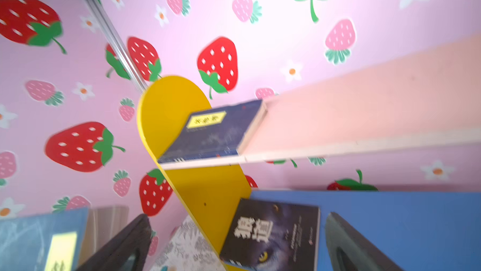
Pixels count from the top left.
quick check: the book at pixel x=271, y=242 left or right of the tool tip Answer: Right
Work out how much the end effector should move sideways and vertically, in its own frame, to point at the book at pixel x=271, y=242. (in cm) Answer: Right 7.6 cm, down 30.3 cm
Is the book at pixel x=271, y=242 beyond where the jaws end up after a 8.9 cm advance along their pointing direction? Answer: Yes
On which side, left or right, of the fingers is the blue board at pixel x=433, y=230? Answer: Right
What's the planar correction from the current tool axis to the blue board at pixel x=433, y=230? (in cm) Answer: Right 32.7 cm, down 19.6 cm
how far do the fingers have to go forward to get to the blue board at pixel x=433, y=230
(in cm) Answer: 12.4 cm
